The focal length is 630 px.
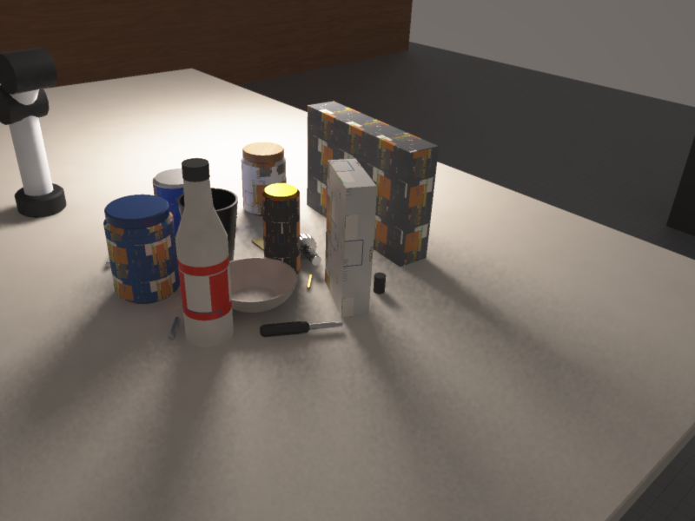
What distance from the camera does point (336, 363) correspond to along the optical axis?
76.4 cm

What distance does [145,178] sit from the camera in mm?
1241

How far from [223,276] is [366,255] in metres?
0.18

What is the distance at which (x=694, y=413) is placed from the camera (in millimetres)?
710

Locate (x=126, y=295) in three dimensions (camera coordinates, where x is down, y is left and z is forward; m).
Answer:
(0.047, 0.298, 0.849)

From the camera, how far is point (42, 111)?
101.9cm

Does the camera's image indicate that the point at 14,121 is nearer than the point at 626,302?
No

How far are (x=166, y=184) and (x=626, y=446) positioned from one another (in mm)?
703

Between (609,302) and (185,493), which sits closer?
(185,493)

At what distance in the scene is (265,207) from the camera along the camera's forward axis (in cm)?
87.5

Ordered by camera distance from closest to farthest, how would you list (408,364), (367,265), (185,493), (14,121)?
1. (185,493)
2. (408,364)
3. (367,265)
4. (14,121)

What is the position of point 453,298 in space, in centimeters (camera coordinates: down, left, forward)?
(5.4, -15.2, 90.1)

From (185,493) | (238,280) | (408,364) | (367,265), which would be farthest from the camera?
(238,280)

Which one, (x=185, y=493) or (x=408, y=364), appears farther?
(x=408, y=364)

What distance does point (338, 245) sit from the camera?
823mm

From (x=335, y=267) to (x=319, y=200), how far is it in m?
0.29

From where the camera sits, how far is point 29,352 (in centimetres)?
76.0

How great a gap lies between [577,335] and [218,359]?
0.47 meters

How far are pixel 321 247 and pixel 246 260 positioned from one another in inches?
6.07

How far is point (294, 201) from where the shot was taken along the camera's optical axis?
34.24 inches

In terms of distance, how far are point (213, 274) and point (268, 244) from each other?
175 millimetres

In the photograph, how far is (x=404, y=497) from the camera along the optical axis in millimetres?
594

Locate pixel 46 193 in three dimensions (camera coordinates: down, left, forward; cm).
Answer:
(-11.5, 51.4, 107.5)
